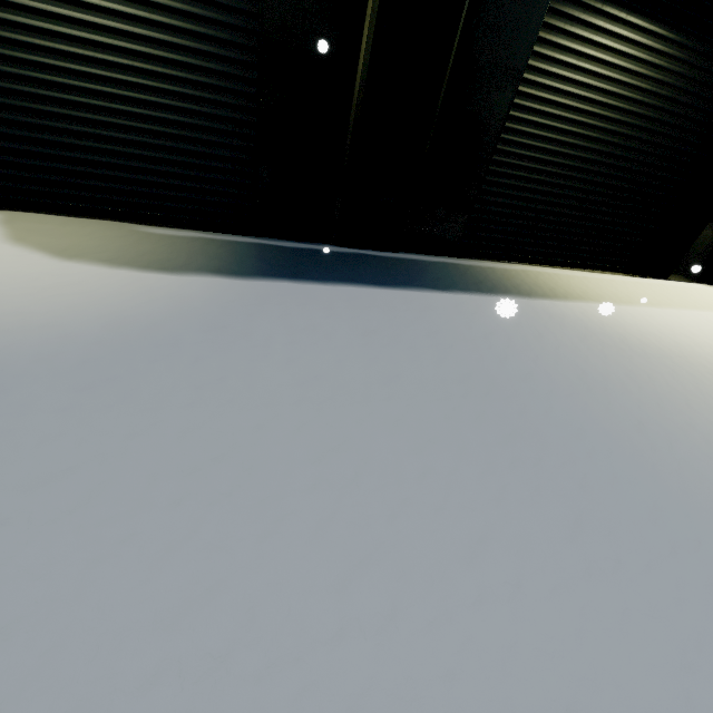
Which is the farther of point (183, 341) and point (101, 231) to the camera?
point (101, 231)

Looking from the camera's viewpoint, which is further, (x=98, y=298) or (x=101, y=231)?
(x=101, y=231)

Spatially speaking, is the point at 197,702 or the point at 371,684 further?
the point at 371,684

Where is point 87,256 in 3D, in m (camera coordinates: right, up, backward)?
(-2.48, 0.92, -3.29)

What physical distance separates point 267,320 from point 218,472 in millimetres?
1518

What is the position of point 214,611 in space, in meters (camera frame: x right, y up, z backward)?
(-0.54, -0.97, -1.35)

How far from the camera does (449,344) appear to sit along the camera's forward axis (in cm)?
331

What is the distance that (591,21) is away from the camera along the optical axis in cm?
446

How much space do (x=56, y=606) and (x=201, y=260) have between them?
3.12 metres

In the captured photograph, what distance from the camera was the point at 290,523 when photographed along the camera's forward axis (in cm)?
169

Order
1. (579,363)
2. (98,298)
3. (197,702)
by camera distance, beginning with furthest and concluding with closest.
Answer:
(579,363) > (98,298) > (197,702)

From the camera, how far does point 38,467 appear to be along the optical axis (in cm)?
167

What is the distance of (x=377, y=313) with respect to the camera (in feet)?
11.6

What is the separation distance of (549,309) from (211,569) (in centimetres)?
458

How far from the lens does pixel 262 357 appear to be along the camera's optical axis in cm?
263

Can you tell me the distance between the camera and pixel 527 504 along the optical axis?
205 cm

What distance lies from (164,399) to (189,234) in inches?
110

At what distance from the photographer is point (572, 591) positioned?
169cm

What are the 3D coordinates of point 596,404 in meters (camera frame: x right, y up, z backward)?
(2.01, -0.41, -2.99)

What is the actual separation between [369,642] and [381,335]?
7.40ft

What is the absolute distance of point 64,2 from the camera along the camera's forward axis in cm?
332

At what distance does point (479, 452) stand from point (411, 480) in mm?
556

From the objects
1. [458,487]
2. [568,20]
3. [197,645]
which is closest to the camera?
[197,645]
